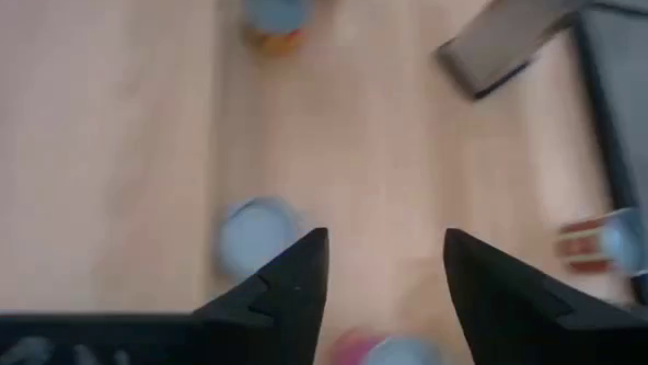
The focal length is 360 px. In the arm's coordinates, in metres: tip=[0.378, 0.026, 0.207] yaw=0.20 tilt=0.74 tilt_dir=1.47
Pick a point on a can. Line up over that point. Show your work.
Can: at (375, 360)
Going straight down, the gripper lands at: (296, 294)
Offset right in the image ≈ 0.045 m
Offset up in the image ≈ -0.045 m
Image right, in the arm's axes = (cos(yaw), sin(yaw)) = (cos(0.20), sin(0.20)) = (0.980, 0.199)
Image up, in the arm's axes = (-sin(yaw), cos(yaw)) = (-0.199, 0.980)
Move = offset right · image right + offset up · image up = 0.045 · (0.980, 0.199) + (-0.045) · (-0.199, 0.980) = (0.053, -0.035) m
Goal = tip + move = (0.378, 0.026) + (0.053, -0.035) = (0.431, -0.009) m
Distance to move = √(0.053² + (-0.035)²) = 0.064 m
Lined up before moving (within 0.02 m)? 0.064 ≥ 0.02, so no
